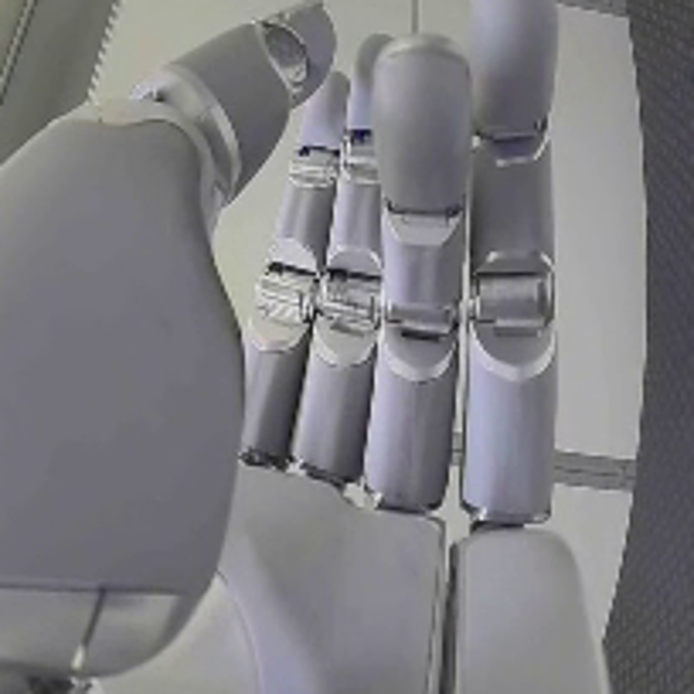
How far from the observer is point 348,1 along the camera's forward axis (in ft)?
3.178

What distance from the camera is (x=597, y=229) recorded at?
0.960 m

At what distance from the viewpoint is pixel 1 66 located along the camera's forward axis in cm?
130.5

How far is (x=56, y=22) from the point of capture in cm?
134.7

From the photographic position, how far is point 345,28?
963 mm

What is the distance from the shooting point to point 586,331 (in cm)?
95.6

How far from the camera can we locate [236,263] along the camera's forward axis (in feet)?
2.948

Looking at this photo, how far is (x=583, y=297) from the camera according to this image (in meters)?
0.958

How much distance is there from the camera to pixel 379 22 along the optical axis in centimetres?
96.5
